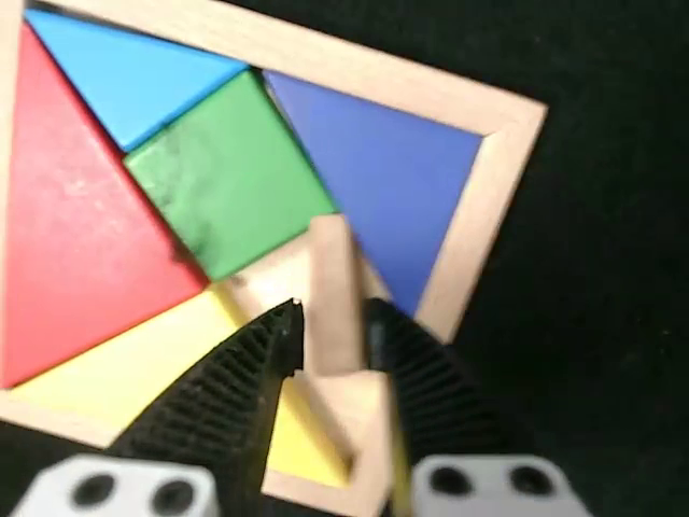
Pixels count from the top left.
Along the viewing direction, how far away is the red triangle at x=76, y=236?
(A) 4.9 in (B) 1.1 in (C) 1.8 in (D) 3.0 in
A
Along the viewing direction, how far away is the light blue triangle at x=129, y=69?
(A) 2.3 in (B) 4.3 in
B
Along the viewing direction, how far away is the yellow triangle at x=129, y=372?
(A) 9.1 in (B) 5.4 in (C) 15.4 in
B
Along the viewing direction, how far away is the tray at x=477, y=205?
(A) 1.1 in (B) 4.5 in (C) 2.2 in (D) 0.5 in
B
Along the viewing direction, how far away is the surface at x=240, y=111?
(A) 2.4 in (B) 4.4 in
B
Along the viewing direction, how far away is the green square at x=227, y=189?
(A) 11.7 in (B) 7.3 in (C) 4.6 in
C
